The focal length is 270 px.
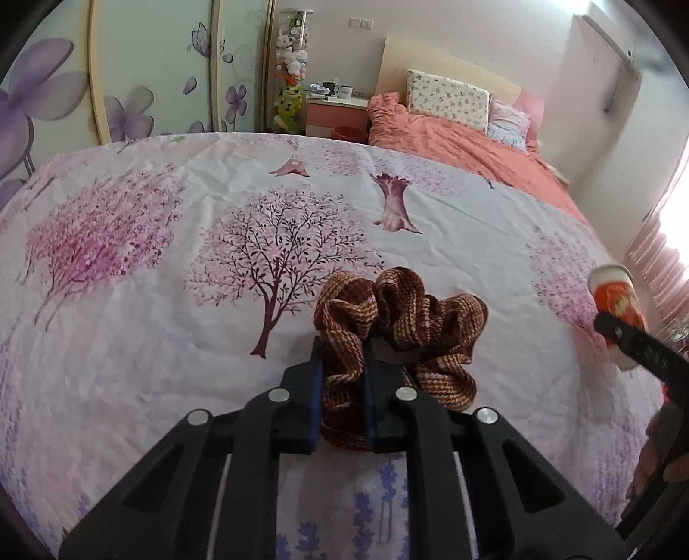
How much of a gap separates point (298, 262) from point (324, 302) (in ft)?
0.185

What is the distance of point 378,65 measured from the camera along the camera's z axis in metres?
1.464

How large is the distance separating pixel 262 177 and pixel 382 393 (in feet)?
0.693

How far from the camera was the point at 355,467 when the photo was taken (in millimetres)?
93

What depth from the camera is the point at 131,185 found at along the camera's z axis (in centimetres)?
19.5

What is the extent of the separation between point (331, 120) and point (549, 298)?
5.812 ft

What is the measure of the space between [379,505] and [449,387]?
0.062 metres

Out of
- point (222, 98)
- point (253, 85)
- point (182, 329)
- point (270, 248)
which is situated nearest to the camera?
point (182, 329)

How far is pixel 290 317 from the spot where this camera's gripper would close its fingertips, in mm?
32

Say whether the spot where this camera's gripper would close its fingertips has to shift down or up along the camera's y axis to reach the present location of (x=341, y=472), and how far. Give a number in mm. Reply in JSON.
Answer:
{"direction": "down", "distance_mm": 46}

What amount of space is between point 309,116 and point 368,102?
16.34 inches

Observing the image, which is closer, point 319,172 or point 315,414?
point 315,414

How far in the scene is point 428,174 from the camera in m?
0.279

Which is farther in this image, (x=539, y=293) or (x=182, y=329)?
(x=539, y=293)

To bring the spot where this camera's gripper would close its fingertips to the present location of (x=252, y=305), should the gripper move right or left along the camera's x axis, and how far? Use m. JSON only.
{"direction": "left", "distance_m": 0.049}

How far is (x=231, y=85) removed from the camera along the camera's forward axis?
1123 mm

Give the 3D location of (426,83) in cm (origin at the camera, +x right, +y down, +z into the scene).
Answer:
(58.1, -137.0, 138.4)

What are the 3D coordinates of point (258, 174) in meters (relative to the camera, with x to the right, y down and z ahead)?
(-0.079, -0.099, 0.223)

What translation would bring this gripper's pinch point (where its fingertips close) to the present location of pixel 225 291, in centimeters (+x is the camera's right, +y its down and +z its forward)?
(-6.7, -2.9, 0.9)

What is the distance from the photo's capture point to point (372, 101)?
56.88 inches

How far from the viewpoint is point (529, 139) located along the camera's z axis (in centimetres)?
161.5

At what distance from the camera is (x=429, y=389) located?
10.0cm

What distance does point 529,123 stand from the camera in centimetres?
150.9

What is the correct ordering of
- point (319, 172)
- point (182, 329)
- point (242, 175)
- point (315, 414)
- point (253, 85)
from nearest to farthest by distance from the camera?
point (315, 414) → point (182, 329) → point (242, 175) → point (319, 172) → point (253, 85)

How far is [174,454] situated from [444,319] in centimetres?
11.8

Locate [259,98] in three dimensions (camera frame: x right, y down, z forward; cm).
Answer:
(-64.3, -140.6, 160.5)
